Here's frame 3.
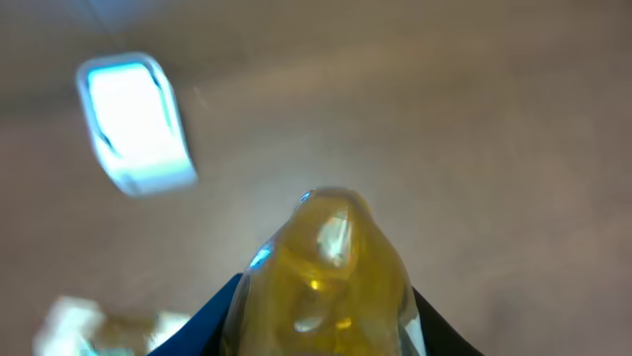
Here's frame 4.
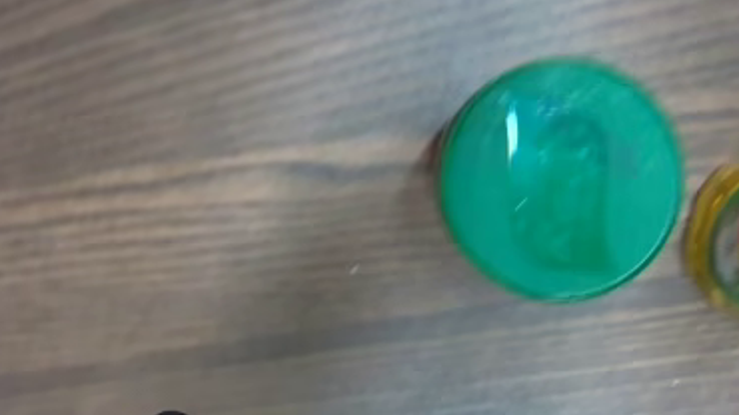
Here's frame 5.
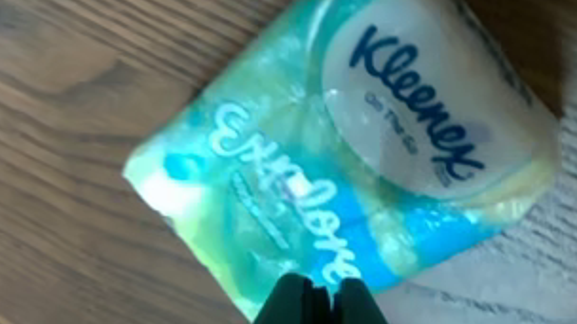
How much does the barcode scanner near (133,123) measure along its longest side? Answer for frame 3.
It comes to about 16.5 centimeters.
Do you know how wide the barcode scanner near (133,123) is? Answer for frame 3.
About 9.6 centimeters across.
